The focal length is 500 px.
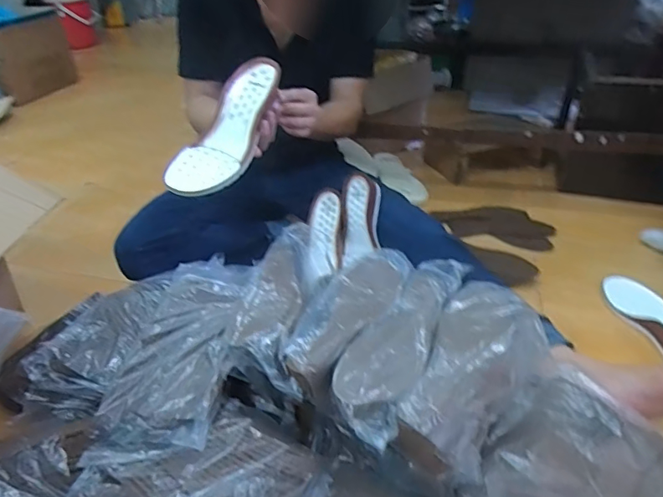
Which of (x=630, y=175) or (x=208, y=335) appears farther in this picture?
(x=630, y=175)

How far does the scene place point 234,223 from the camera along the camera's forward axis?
1.041m

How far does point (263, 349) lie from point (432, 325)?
0.662 feet

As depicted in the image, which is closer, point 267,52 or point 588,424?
point 588,424

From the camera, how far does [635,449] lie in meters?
0.634

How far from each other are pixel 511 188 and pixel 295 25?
745mm

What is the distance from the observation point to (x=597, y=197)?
4.357 feet

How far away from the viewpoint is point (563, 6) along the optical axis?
1976 mm

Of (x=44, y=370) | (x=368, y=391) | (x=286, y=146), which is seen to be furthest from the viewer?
(x=286, y=146)

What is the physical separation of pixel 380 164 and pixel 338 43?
0.472 metres

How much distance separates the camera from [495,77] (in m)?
2.108

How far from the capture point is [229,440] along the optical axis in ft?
1.842

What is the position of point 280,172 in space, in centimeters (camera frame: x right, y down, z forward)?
(-11.1, -16.3, 107.5)

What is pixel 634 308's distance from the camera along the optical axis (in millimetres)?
961

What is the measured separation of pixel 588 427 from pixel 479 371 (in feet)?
0.654

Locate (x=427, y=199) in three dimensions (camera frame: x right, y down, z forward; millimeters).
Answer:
(251, -129, 1348)

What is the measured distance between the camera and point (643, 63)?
2131 millimetres

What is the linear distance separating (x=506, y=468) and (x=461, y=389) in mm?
118

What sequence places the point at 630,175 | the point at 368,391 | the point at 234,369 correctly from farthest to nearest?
1. the point at 630,175
2. the point at 234,369
3. the point at 368,391

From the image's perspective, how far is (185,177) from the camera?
27.95 inches

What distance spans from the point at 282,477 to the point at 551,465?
11.97 inches

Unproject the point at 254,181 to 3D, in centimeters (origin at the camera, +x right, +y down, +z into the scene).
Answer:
(-16.0, -13.8, 101.8)
